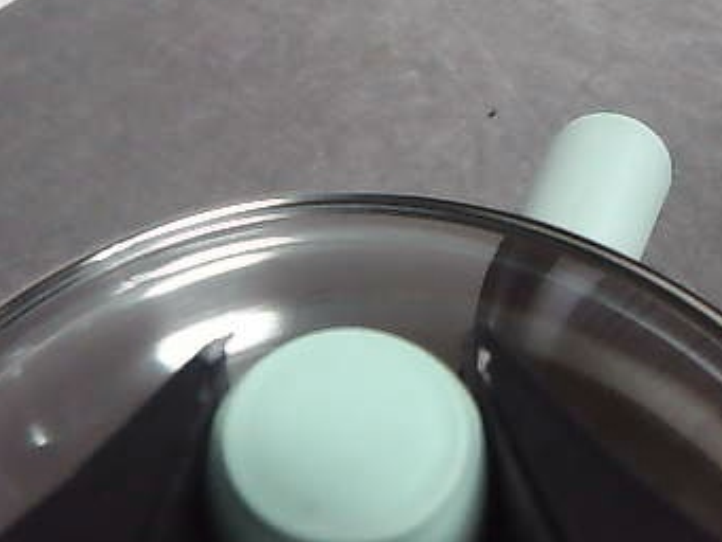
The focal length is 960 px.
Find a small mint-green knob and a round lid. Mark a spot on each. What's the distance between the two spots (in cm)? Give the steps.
Small mint-green knob: at (346, 452), depth ≈ 9.7 cm
Round lid: at (676, 390), depth ≈ 15.9 cm
Gap in the image plane ≈ 5.5 cm
Depth gap = 15.9 - 9.7 = 6.2 cm
Total distance = sqrt(gap in the image plane^2 + depth gap^2) = sqrt(5.5^2 + 6.2^2) = 8.3 cm
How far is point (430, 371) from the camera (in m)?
0.10
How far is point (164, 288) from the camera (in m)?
0.17
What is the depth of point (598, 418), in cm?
16.1
